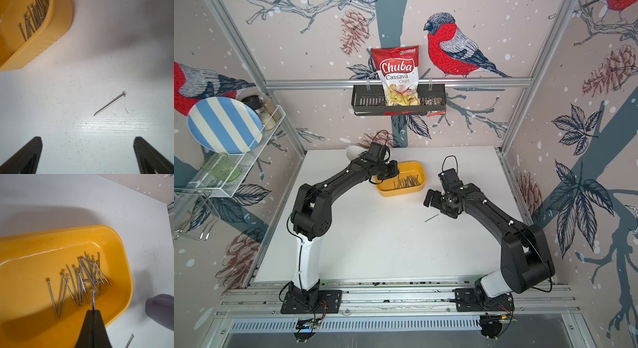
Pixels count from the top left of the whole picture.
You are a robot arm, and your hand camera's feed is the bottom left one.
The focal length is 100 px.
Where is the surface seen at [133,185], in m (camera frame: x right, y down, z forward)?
(0.168, -0.256, 0.333)

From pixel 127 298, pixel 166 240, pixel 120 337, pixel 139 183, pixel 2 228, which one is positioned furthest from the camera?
pixel 166 240

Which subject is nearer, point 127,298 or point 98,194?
point 127,298

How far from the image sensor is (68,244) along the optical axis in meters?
0.210

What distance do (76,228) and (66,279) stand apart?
0.334 feet

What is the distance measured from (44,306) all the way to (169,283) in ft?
1.633

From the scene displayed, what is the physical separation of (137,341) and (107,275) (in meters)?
0.220

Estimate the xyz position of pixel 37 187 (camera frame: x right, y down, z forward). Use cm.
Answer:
(-9.9, -13.7, 20.2)

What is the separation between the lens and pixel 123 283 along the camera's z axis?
0.715 ft

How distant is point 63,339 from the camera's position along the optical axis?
0.164 metres

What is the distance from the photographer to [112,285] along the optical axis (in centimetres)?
24.3

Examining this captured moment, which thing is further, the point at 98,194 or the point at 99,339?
the point at 98,194

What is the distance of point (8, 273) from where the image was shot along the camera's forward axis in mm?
168

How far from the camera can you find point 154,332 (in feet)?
1.074

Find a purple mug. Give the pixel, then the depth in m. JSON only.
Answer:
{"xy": [168, 312], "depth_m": 0.246}

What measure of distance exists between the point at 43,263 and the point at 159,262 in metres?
0.431

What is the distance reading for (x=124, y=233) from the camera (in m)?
0.306

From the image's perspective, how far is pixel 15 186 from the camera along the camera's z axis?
0.186 metres
